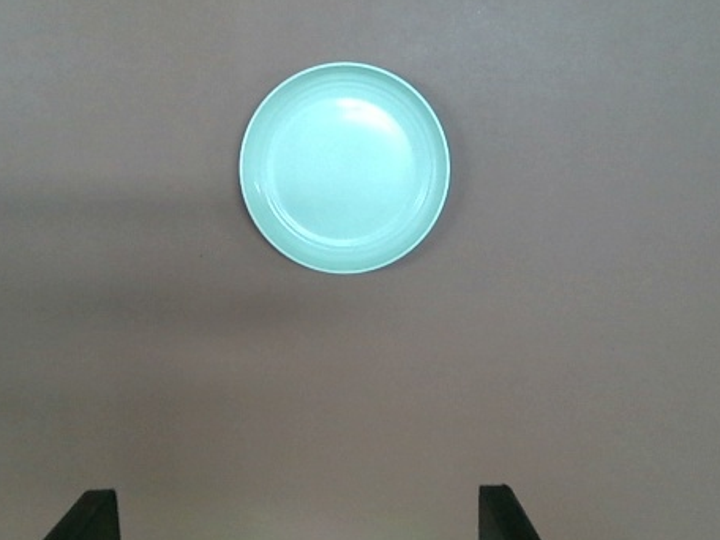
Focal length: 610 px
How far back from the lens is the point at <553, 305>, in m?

approx. 0.641 m

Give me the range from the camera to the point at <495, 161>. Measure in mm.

approx. 603 mm

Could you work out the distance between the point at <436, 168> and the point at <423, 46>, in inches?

approx. 4.5 in

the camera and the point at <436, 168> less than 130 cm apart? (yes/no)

yes

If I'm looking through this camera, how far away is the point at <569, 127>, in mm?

approx. 595 mm

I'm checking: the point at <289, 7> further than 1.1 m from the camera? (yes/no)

no

